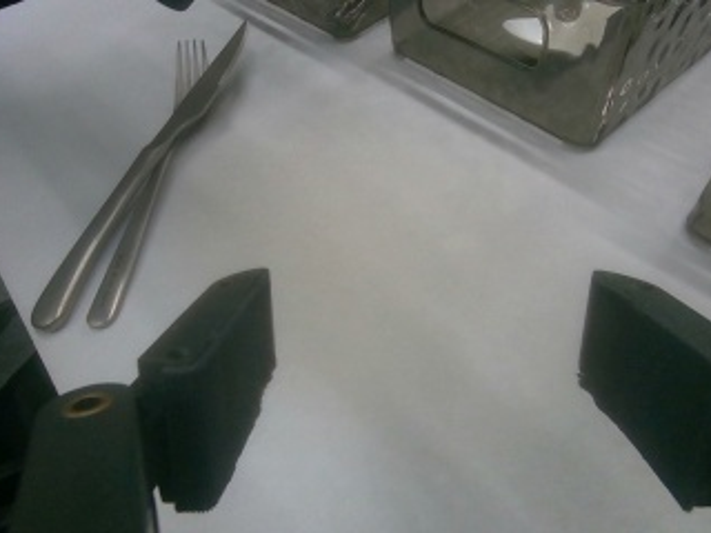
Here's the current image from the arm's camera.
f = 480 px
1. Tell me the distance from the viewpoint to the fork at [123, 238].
Approximately 24.7 cm
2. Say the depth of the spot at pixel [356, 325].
Approximately 20.2 cm
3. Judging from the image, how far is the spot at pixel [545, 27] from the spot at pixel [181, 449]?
Approximately 22.0 cm
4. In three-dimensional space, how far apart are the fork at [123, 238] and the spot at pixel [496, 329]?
Approximately 18.5 cm
